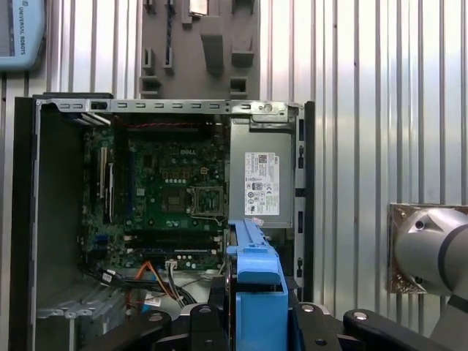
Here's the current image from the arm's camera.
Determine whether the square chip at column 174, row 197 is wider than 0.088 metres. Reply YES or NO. NO
